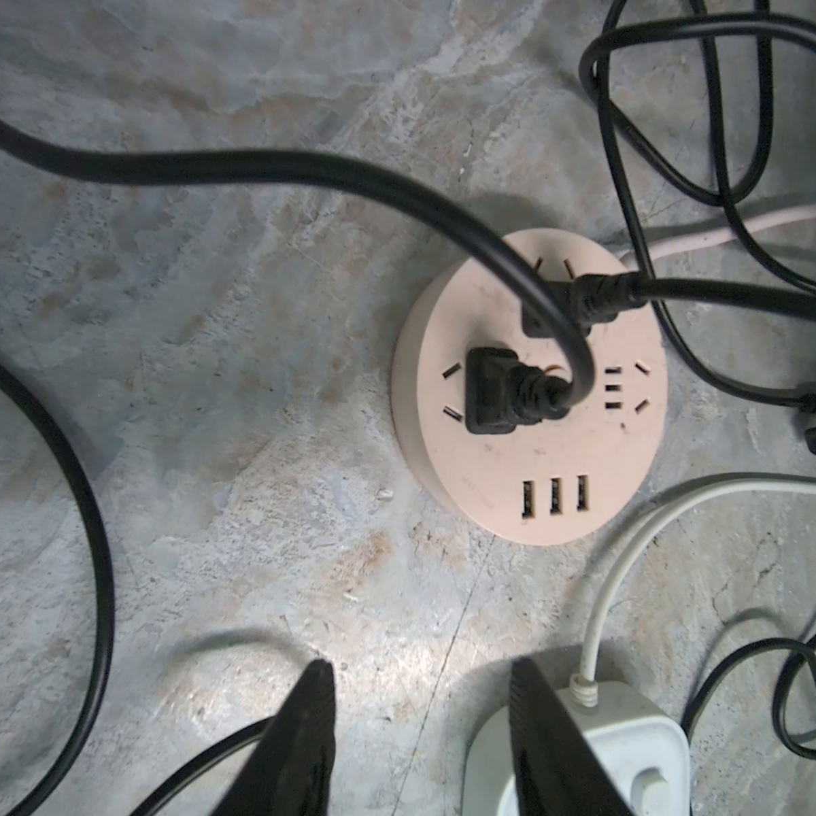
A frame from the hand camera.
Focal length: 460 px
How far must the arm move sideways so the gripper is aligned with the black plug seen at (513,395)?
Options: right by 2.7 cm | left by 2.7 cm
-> right by 2.7 cm
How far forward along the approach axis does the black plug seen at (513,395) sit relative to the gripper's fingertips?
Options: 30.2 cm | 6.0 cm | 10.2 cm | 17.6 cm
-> 6.0 cm
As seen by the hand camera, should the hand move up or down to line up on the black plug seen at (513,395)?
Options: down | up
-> up
